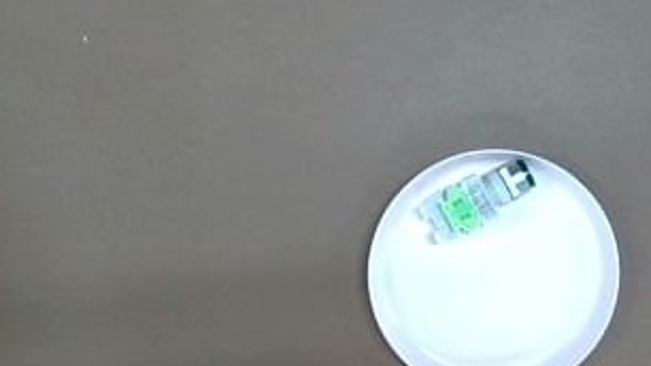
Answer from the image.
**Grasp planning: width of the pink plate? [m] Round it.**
About 0.19 m, judging by the image.

